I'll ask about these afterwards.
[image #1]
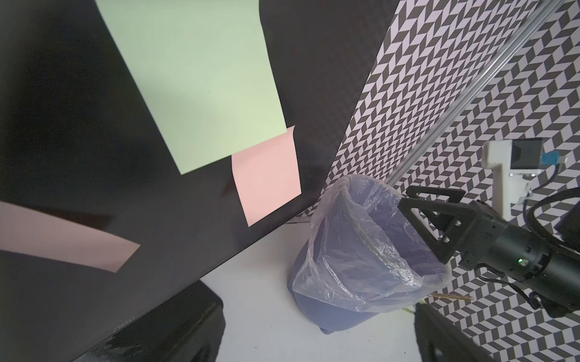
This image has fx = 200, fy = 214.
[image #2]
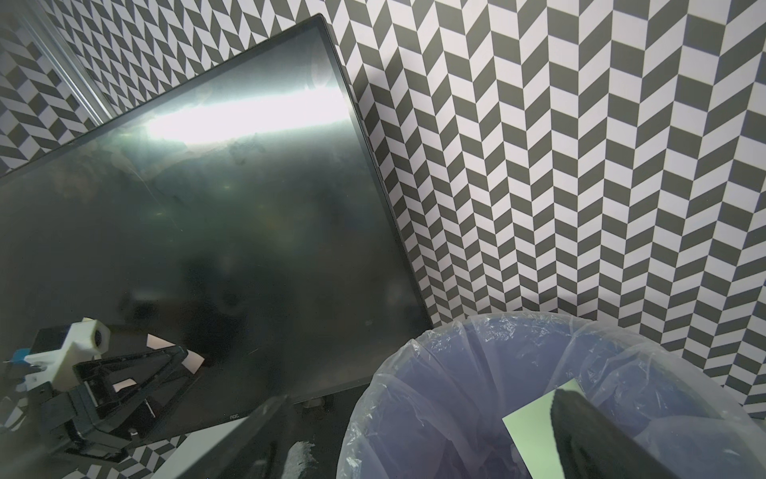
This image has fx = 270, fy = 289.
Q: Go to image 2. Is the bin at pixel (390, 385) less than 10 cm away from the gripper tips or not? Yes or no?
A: No.
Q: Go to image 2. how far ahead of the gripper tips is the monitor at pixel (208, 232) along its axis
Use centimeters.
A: 19.5
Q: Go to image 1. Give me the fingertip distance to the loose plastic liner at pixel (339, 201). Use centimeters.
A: 24.6
